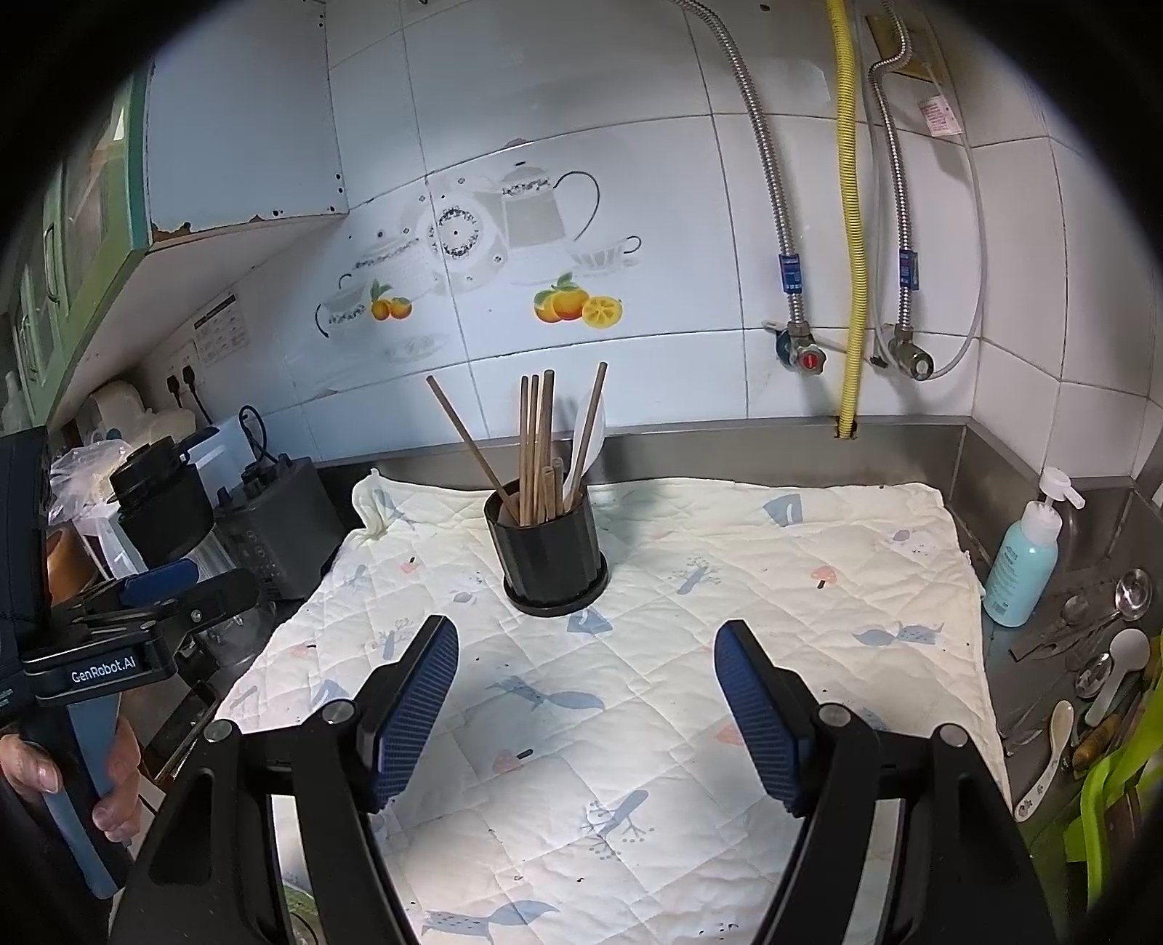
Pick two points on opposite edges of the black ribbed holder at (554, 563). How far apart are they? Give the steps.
Actual size ≈ 9.7 cm
Opposite edges: (500, 560), (596, 535)
Size in the image = sqrt((596 - 500)^2 + (560 - 535)^2) = 99 px
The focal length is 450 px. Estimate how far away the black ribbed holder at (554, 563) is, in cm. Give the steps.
Depth = focal length * actual size / size in the image = 450 * 9.7 / 99 = 44.1 cm
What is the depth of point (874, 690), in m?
0.286
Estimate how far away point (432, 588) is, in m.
0.512
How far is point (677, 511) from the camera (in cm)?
52.6
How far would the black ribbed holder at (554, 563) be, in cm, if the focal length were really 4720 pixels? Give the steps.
Depth = focal length * actual size / size in the image = 4720 * 9.7 / 99 = 462.5 cm
